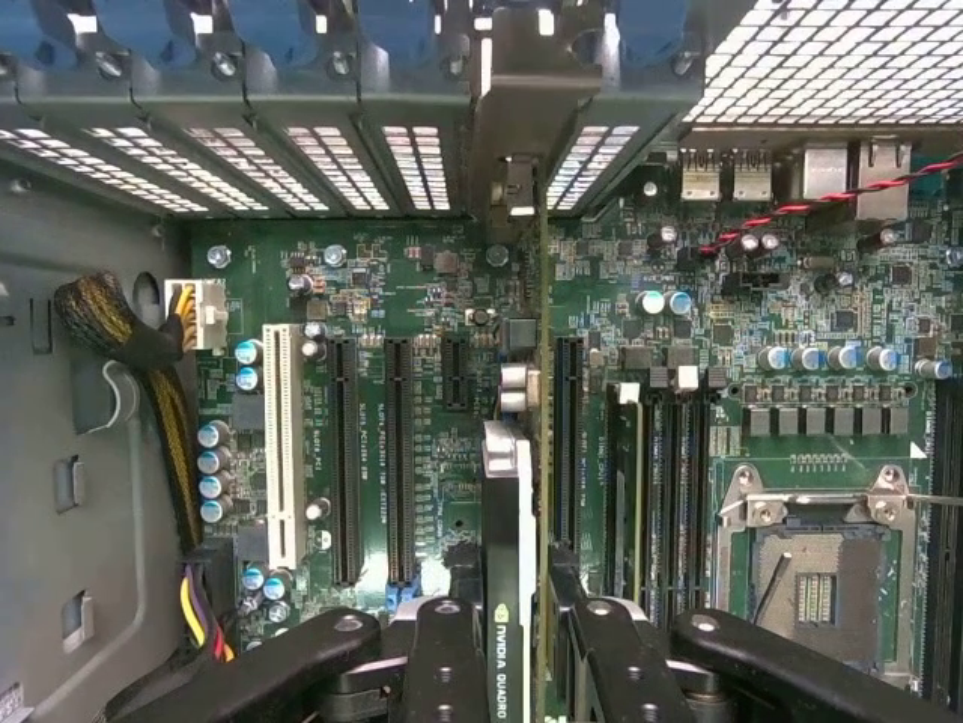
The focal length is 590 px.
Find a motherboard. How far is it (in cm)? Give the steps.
Location: (744, 410)
Edge pixels: (201, 431), (933, 439)
Span in the image = √((933 - 201)² + (439 - 431)²) = 732 px
Physical span ≈ 27.1 cm
Depth = focal length × physical span / span in the image = 590 × 27.1 / 732 = 21.8 cm
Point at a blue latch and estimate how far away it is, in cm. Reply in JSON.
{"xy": [155, 29], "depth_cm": 9.5}
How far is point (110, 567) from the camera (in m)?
0.177
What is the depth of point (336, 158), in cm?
14.3
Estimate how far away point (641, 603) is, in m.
0.221
